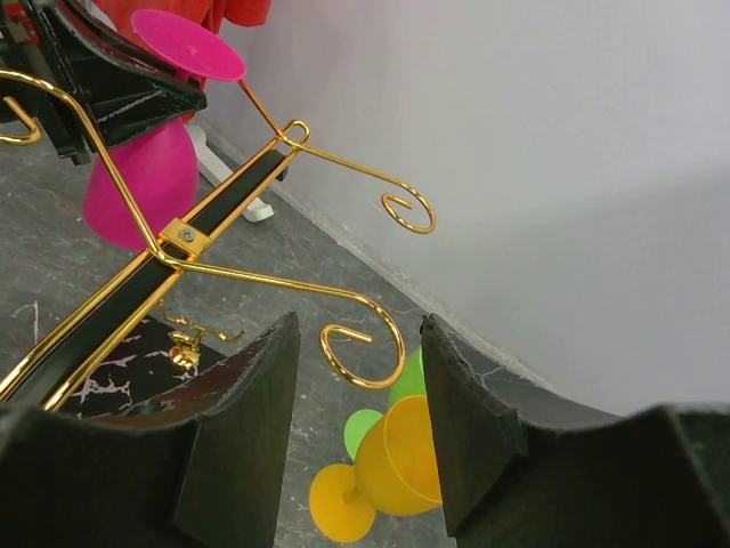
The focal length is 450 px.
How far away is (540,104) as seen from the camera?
504 mm

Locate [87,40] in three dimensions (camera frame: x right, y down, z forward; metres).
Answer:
(-0.152, -0.129, 0.241)

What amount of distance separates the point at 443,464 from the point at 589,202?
1.690 feet

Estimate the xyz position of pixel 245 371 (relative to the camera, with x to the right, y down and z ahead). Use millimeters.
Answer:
(-25, 20, 93)

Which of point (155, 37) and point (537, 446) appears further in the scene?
point (155, 37)

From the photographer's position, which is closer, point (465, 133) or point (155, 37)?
point (155, 37)

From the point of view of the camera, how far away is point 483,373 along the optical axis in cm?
9.3

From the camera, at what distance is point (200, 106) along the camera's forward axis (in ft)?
1.060

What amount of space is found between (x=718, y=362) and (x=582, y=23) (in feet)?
1.535

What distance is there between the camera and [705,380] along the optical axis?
1.995 ft

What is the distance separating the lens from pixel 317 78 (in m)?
0.599

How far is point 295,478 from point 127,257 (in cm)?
31.4

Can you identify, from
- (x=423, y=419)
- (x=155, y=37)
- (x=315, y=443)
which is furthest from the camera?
(x=315, y=443)

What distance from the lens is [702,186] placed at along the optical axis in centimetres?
48.3

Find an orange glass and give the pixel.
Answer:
[416, 462]

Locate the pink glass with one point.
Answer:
(143,188)

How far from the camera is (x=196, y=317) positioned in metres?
0.509

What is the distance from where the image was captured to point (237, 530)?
0.266ft

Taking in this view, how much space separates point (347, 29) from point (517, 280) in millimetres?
401
